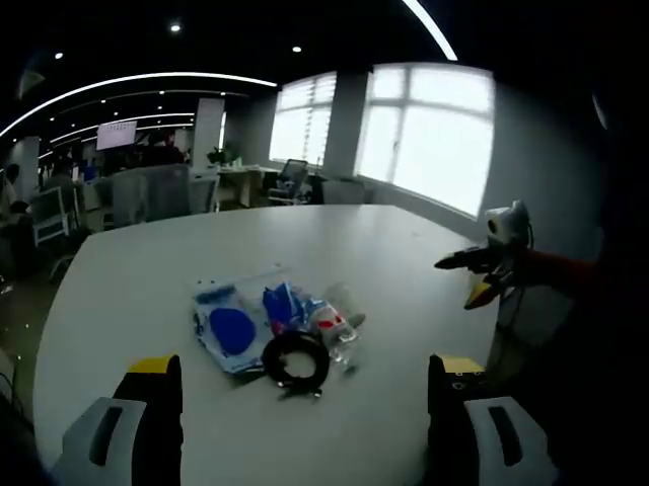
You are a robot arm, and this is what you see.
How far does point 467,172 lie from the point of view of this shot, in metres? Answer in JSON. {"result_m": 1.55}
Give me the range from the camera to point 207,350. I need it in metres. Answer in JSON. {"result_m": 0.31}
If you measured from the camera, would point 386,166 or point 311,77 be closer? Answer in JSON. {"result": "point 386,166"}
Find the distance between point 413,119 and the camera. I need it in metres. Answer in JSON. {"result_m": 1.83}
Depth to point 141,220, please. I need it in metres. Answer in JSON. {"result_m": 0.82}
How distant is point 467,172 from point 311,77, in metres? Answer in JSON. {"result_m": 3.02}
